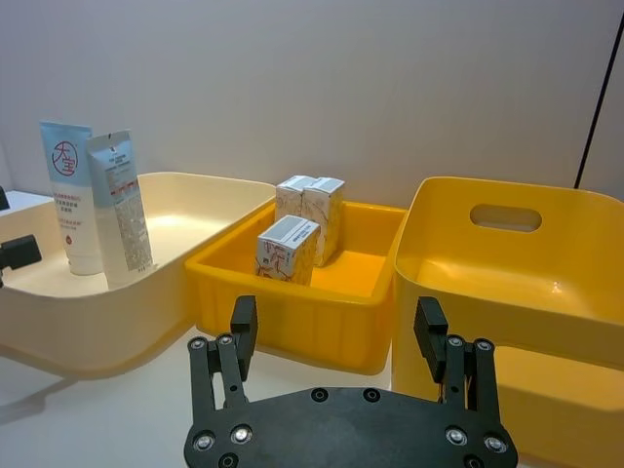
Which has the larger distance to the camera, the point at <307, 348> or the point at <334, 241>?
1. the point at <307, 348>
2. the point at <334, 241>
2
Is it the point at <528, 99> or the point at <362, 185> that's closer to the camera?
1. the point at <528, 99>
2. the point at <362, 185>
1
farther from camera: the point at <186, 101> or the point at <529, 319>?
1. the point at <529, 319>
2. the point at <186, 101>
2
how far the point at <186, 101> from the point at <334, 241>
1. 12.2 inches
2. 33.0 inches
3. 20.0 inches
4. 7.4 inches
1
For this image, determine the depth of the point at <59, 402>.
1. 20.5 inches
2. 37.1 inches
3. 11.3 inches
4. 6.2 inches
3
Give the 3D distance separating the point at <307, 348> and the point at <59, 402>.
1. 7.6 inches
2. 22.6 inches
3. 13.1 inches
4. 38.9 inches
1
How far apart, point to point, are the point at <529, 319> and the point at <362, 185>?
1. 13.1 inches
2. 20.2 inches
1
